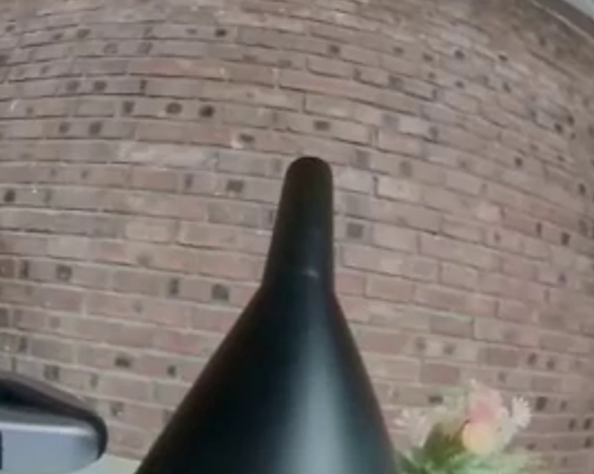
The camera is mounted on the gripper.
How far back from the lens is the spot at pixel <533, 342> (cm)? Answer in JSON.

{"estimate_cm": 81.1}

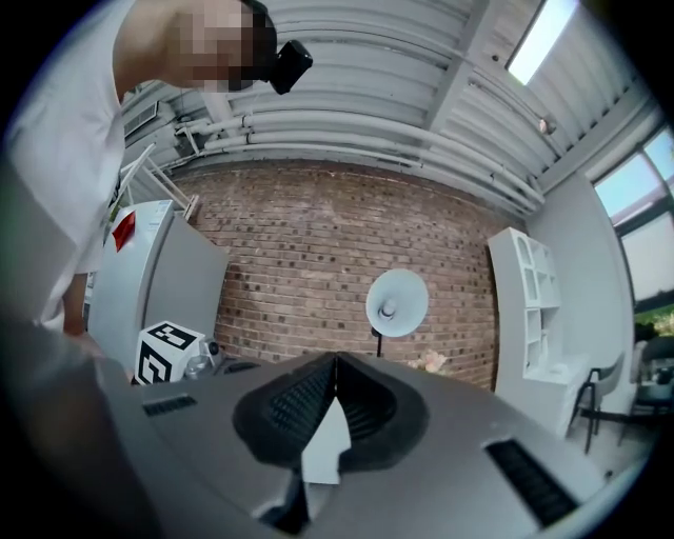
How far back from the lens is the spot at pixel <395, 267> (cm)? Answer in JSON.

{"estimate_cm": 106.6}

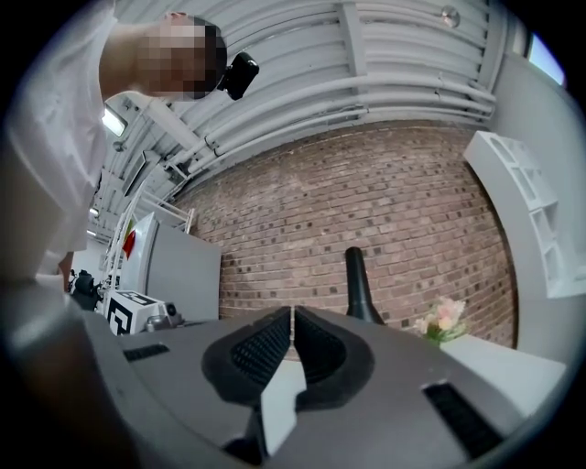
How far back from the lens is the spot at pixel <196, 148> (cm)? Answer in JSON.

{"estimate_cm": 112.6}

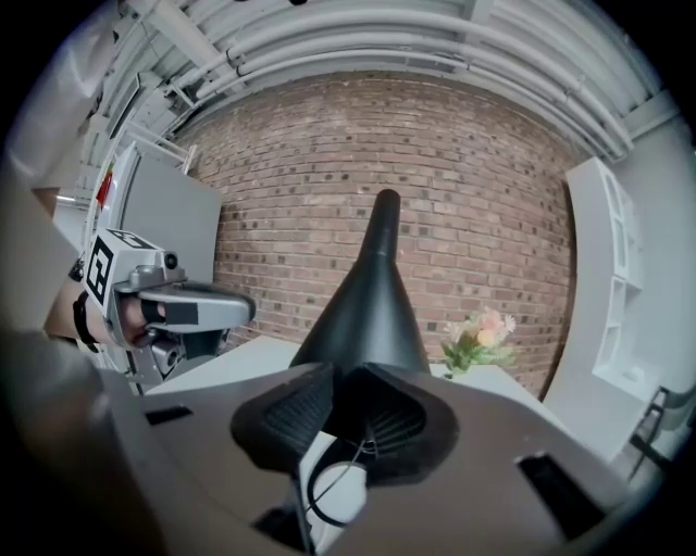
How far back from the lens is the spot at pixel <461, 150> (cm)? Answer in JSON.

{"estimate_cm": 61.8}

